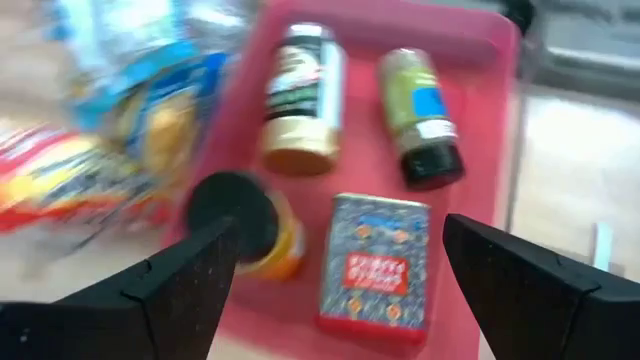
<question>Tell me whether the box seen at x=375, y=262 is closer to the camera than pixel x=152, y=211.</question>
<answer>Yes</answer>
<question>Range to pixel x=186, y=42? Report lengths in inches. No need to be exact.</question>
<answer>Around 8 inches</answer>
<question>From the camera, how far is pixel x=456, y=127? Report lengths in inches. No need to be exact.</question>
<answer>Around 11 inches</answer>
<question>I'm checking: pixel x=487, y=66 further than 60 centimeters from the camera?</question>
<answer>No</answer>
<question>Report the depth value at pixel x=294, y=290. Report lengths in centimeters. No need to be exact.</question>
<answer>Around 24 centimeters</answer>
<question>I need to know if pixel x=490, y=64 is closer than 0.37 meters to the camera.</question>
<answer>Yes</answer>
